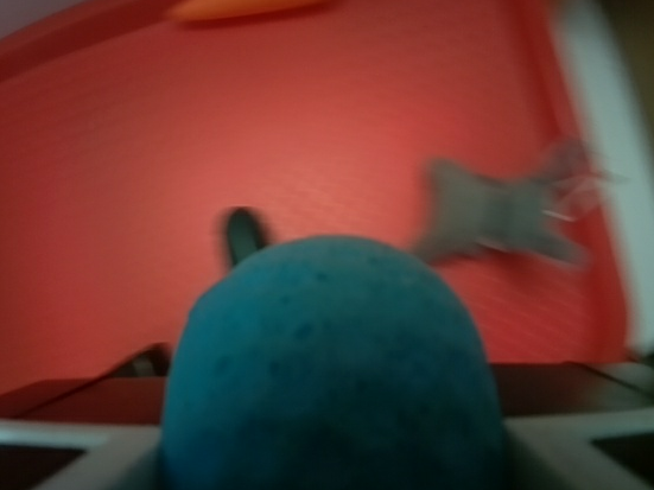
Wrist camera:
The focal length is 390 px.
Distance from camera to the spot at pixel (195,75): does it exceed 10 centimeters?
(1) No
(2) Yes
(2)
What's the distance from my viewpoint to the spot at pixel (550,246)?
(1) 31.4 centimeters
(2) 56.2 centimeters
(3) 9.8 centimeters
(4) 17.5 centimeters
(4)
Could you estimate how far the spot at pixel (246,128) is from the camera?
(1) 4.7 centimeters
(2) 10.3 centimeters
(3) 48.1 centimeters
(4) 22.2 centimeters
(4)
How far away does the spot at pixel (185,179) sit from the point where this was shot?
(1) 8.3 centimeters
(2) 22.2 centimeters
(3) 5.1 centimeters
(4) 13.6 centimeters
(2)
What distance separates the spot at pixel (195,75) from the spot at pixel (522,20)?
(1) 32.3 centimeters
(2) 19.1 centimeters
(2)
